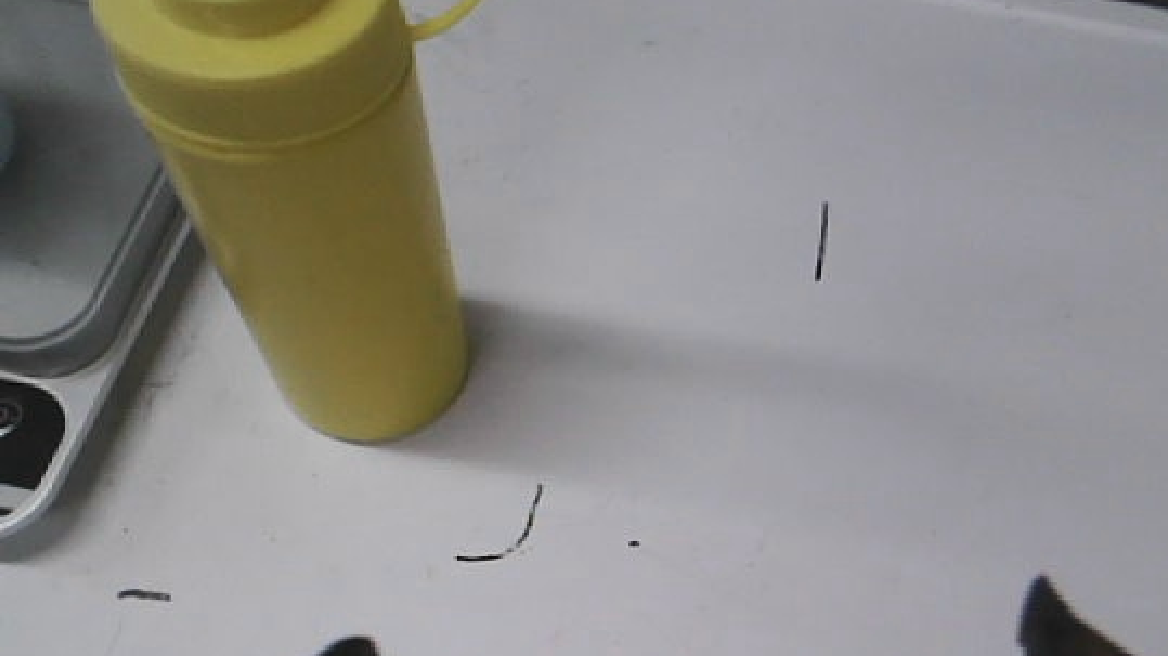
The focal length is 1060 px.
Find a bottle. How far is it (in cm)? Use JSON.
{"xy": [256, 37], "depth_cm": 21.6}
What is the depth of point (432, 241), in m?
0.29
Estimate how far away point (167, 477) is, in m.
0.34
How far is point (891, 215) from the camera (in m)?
0.43
